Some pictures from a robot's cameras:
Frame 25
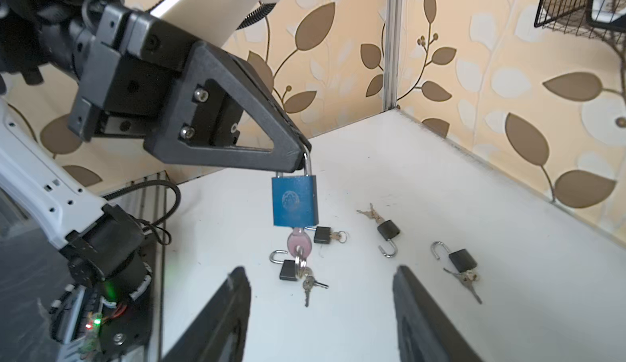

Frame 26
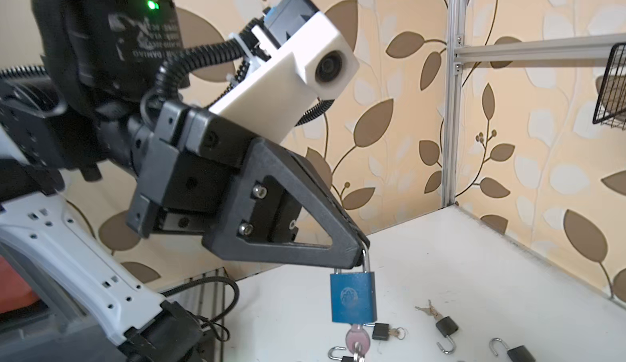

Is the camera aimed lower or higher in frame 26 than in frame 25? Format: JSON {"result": "higher"}
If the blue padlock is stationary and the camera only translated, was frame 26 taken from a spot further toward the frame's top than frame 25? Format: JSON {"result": "yes"}
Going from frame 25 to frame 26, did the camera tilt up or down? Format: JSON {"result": "up"}
